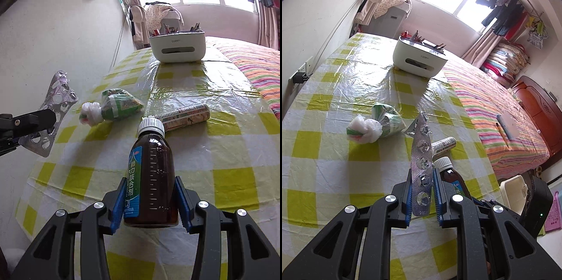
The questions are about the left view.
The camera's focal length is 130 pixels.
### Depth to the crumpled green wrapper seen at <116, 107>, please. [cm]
It's roughly 22 centimetres from the lens.

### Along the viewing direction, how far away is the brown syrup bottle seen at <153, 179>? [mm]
92 millimetres.

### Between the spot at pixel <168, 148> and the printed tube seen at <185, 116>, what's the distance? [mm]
Roughly 91 millimetres.

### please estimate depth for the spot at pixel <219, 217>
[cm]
It's roughly 6 centimetres from the lens.

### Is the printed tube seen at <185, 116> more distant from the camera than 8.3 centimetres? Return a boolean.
true

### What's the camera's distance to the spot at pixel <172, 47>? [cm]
About 36 centimetres from the camera.

